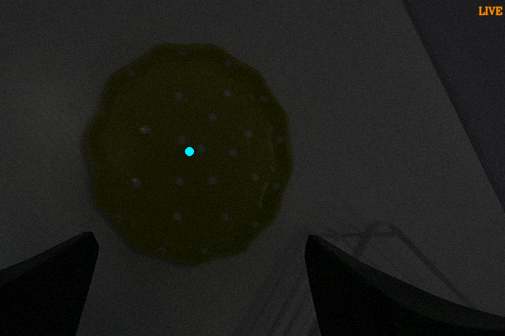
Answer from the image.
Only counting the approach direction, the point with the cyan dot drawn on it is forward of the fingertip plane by 6 in.
